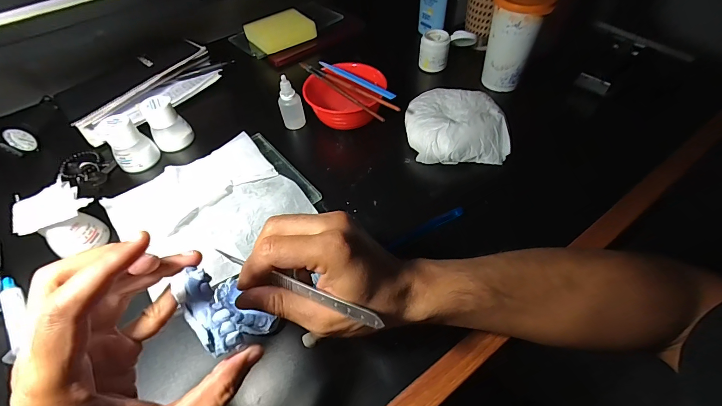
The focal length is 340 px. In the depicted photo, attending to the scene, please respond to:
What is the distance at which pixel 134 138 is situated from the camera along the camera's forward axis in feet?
1.399

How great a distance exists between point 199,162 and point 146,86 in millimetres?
174

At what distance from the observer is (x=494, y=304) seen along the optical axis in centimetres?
25.8

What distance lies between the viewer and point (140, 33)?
584 mm

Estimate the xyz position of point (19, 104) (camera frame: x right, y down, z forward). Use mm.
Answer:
(-536, -155, 534)

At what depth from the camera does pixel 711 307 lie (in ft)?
0.833

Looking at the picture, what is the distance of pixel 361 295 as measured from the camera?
9.08 inches

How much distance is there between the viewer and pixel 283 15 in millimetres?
600

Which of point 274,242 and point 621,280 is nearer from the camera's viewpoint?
point 274,242

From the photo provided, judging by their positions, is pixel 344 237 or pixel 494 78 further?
pixel 494 78

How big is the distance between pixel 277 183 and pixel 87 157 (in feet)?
0.890

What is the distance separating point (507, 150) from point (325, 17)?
0.457 m

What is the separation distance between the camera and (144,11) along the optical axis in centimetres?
57.3

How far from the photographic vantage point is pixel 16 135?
0.464 meters

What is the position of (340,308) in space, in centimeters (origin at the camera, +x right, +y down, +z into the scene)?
(-1.4, 7.2, 23.3)

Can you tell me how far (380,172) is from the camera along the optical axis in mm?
431

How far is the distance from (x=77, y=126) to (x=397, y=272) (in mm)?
497

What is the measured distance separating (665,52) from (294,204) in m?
0.544

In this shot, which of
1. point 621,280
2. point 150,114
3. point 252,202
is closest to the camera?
point 621,280

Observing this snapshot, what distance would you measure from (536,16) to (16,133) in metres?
0.700

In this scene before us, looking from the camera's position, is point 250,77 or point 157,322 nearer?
point 157,322

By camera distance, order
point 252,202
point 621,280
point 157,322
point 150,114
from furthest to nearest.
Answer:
point 150,114 → point 252,202 → point 621,280 → point 157,322

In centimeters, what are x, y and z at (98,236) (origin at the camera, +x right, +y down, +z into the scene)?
(-28.6, 3.6, 37.2)
